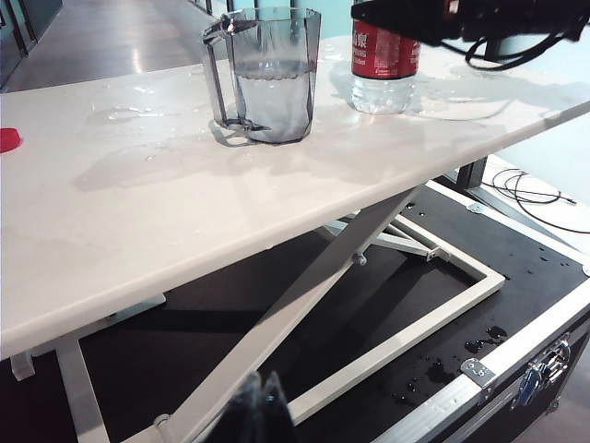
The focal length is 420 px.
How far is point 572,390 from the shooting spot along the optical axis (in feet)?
3.095

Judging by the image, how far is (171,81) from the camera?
0.563 meters

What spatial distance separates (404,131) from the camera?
1.327 feet

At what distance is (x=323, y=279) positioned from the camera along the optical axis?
48.2 cm

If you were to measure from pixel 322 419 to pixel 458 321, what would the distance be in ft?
0.850

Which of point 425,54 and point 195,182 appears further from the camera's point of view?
point 425,54

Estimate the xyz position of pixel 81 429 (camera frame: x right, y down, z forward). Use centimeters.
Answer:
(-25.5, 23.9, 48.4)

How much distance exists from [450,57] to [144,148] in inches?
19.44

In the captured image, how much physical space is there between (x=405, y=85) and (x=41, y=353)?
0.584 meters

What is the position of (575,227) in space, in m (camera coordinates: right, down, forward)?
(1.009, 0.018, 1.556)

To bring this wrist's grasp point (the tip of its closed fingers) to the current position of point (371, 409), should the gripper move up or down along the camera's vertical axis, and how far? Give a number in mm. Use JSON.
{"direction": "down", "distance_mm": 189}

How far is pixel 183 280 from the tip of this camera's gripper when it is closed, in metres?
0.164

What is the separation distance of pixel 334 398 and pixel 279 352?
3.88 inches

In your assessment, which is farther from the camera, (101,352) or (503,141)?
(101,352)

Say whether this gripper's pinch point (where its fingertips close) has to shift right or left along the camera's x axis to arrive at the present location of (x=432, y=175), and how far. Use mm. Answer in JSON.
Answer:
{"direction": "right", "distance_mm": 118}

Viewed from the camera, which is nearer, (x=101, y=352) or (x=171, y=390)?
(x=171, y=390)

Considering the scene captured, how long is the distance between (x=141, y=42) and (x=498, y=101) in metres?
4.476

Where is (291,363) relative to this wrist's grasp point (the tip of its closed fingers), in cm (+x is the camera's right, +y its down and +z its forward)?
(-0.6, 14.9, 46.4)

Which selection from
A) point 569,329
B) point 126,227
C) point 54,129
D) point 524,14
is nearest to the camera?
point 126,227

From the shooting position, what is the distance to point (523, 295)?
67.0 cm

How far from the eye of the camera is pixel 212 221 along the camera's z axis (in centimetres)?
27.9

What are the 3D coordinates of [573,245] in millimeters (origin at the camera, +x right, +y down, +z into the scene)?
(949, 82, 1474)

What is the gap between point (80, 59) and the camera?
3.746 meters

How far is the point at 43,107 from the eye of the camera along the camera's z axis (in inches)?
18.95

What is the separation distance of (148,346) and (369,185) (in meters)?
0.423

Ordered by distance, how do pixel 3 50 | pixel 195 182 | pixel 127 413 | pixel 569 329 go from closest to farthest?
pixel 195 182 → pixel 127 413 → pixel 569 329 → pixel 3 50

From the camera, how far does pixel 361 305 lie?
64.6cm
